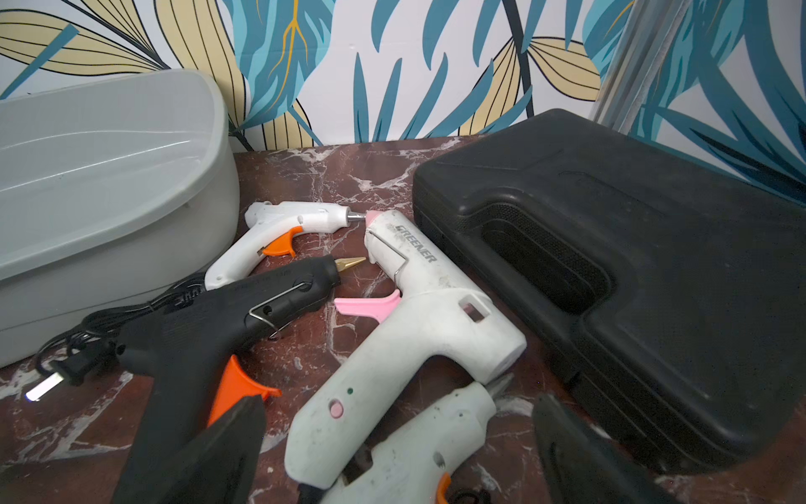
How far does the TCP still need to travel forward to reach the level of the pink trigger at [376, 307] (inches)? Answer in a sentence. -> Moving straight along its axis, the tool tip reaches the level of the pink trigger at [376, 307] after 3.9 in.
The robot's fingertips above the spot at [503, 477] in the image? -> Yes.
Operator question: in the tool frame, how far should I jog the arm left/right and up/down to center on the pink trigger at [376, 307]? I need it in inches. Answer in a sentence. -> In the gripper's own frame, pointing the fingers straight at the pink trigger at [376, 307] calls for a shift of 0.6 in to the left and 1.4 in down.
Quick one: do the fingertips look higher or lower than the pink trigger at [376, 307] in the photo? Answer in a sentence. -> The fingertips are lower in the photo.
